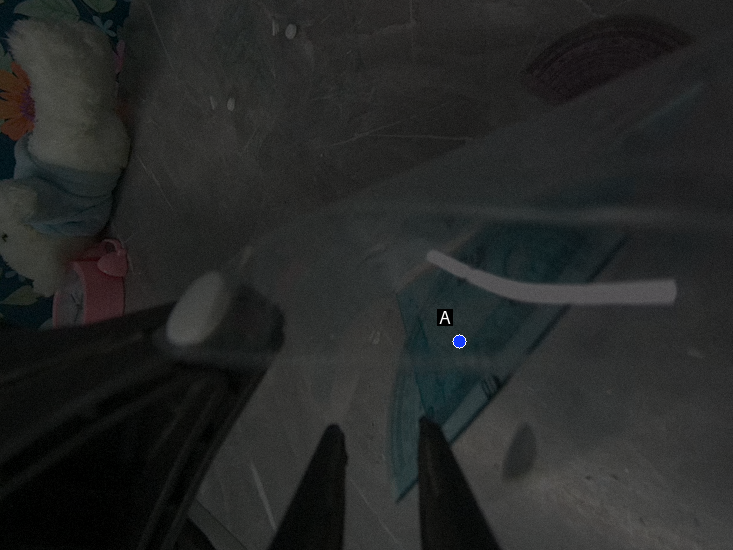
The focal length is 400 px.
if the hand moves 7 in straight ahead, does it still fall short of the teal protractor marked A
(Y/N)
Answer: N
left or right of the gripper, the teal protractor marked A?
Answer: Confirmed: right.
